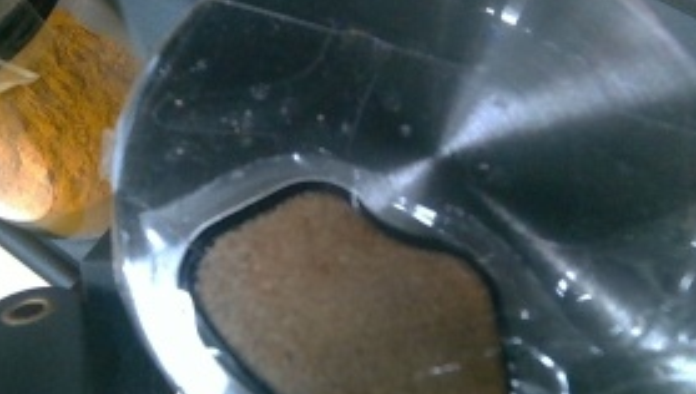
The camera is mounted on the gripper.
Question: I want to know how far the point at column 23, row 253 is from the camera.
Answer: 18.8 centimeters.

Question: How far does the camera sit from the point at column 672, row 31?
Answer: 21.7 centimeters.

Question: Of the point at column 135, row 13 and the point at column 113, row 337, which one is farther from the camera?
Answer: The point at column 135, row 13.

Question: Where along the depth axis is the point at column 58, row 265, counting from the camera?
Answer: 18.5 centimeters.

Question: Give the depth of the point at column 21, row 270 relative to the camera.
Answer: 18.8 centimeters.

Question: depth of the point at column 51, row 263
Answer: 18.5 centimeters.

